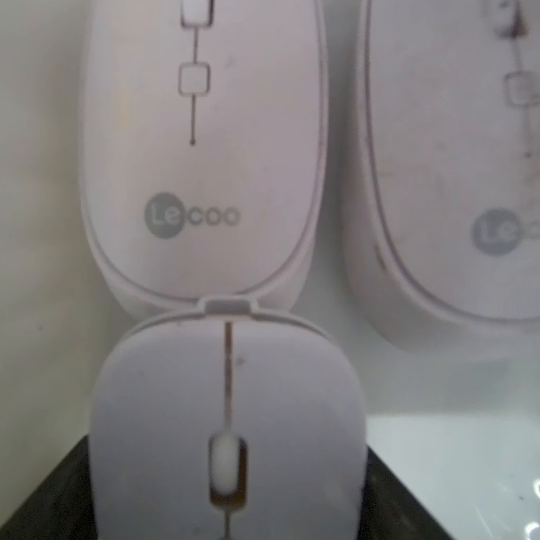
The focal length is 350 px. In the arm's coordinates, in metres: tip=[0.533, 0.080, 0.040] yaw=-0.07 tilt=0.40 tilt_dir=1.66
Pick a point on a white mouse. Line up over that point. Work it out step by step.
White mouse: at (227, 441)
Going straight down, the gripper lands at: (224, 460)
Error right in the picture: about 0.003 m
Error up in the picture: about 0.020 m
Picture right, in the arm's axes = (cos(yaw), sin(yaw)) = (cos(-0.07), sin(-0.07)) = (0.998, -0.070)
Picture up, in the arm's axes = (-sin(yaw), cos(yaw)) = (0.070, 0.998)
Move = error right * picture right + error up * picture up = 0.003 * (0.998, -0.070) + 0.020 * (0.070, 0.998) = (0.004, 0.020) m
Goal = tip + move = (0.533, 0.080) + (0.004, 0.020) = (0.537, 0.100) m
Distance to move = sqrt(0.004^2 + 0.020^2) = 0.02040 m
Lined up before the move (within 0.02 m)? 0.02040 >= 0.02, so no
